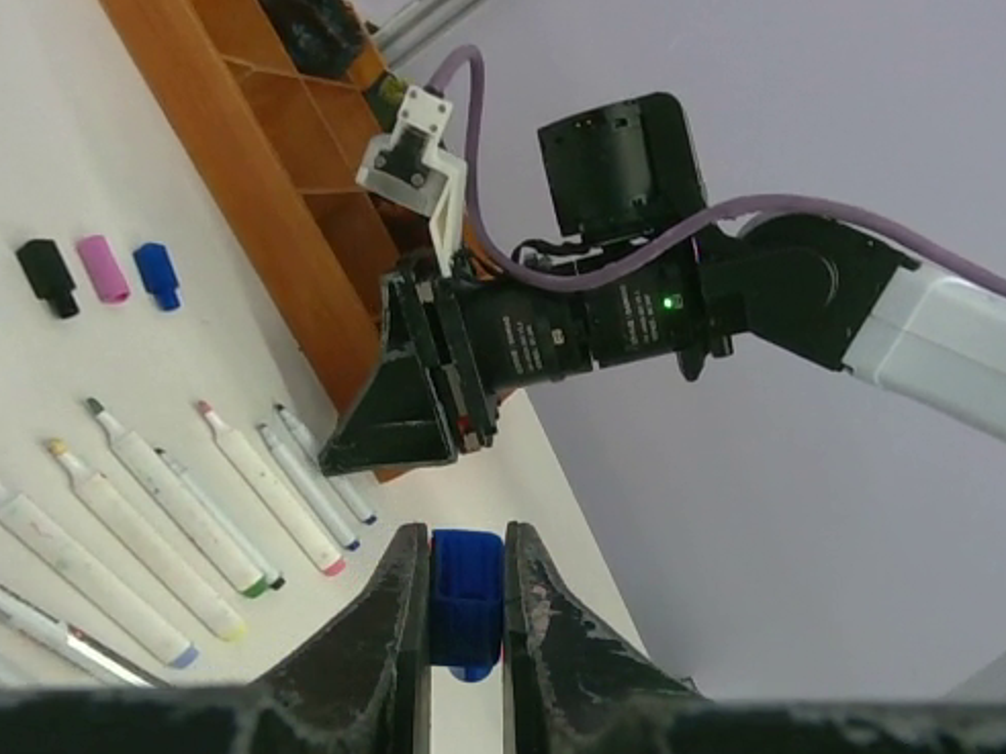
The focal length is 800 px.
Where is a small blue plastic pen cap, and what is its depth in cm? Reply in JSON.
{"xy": [467, 605], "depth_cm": 12.2}
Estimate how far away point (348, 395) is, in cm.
47.9
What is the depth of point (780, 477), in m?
0.759
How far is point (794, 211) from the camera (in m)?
0.345
